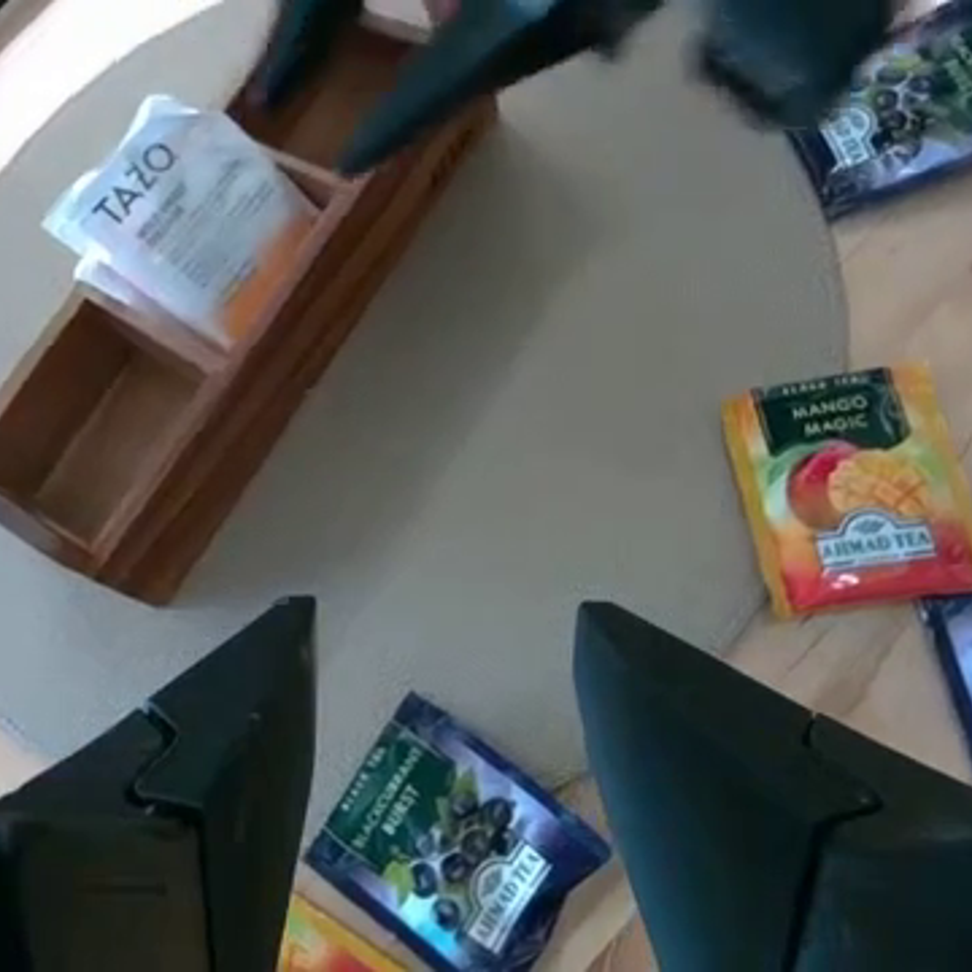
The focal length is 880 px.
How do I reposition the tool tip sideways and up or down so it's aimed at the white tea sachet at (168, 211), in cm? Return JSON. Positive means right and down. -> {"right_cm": -8.5, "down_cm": -4.4}
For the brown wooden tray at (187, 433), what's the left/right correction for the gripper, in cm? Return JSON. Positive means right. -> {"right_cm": -7.5}
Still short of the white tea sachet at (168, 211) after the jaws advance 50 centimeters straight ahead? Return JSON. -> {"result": false}
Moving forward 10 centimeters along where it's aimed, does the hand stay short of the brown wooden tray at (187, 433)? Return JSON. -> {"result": true}
